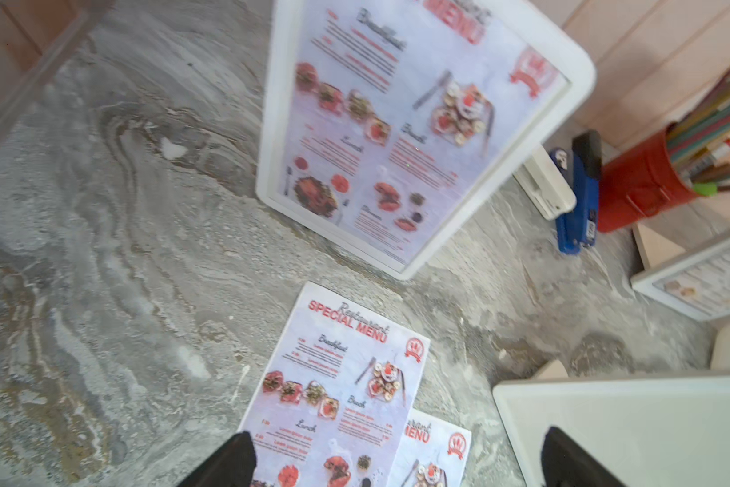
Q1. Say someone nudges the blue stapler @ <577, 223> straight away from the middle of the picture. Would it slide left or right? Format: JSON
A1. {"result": "right"}

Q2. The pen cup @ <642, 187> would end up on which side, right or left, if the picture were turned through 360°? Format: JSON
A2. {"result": "right"}

